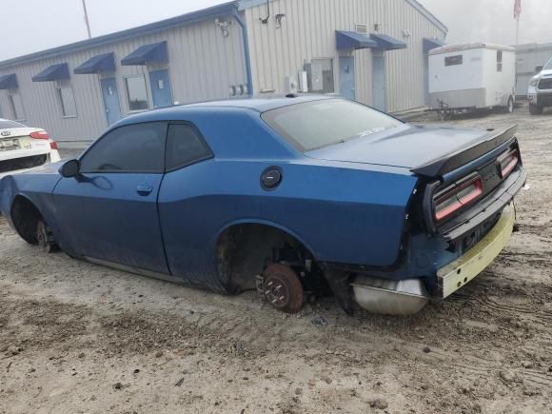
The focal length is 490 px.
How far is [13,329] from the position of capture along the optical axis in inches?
142

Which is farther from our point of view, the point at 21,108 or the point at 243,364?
the point at 21,108

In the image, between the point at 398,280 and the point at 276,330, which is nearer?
the point at 398,280

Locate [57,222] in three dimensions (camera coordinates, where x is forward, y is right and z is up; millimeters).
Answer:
(4604, -2045, -143)

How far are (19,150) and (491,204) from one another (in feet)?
21.9

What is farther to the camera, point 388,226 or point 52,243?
point 52,243

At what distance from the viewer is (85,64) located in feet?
50.9

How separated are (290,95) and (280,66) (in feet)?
30.7

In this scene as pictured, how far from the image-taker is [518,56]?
807 inches

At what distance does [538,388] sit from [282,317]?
1593mm

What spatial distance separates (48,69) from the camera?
57.0ft

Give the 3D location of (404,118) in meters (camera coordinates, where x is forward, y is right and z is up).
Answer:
(18.64, 4.87, 3.34)

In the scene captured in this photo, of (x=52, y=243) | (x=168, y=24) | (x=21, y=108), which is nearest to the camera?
(x=52, y=243)

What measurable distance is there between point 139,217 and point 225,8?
30.0 feet

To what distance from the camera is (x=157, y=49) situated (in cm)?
1349

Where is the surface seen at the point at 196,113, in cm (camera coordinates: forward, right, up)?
(357, -58, 67)

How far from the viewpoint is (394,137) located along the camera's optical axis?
3.43 meters

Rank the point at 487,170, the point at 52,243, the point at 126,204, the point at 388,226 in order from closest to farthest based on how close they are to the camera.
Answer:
the point at 388,226, the point at 487,170, the point at 126,204, the point at 52,243

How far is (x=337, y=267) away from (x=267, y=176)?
699mm

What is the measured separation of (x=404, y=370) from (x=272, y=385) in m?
0.73

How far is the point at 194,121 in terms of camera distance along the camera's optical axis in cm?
353

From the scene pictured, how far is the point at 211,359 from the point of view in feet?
9.84

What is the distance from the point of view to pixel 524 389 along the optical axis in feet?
8.09
